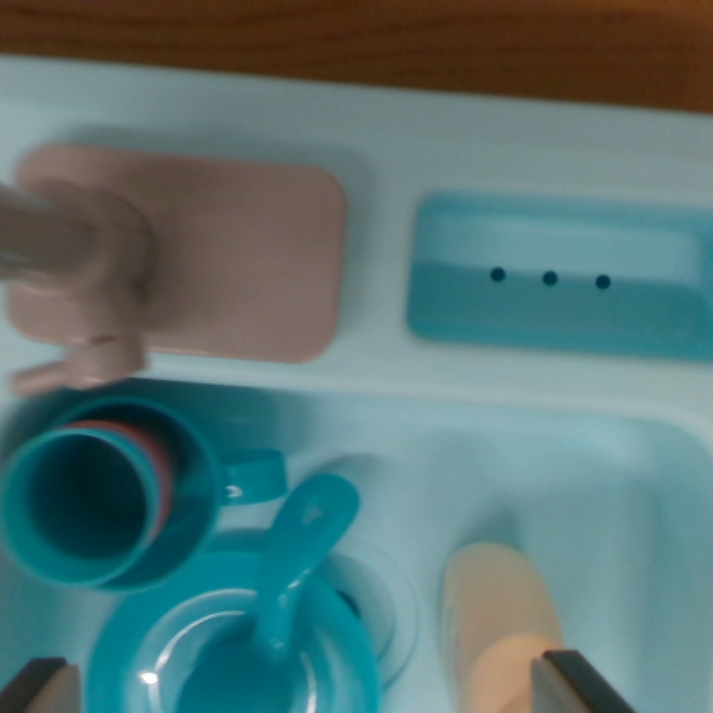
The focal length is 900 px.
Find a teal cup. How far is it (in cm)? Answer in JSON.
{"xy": [80, 496], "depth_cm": 27.6}
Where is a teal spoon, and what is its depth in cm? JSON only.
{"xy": [245, 675], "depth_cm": 28.6}
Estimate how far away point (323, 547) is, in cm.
27.9
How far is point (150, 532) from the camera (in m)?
0.234
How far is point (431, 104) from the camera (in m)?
0.234
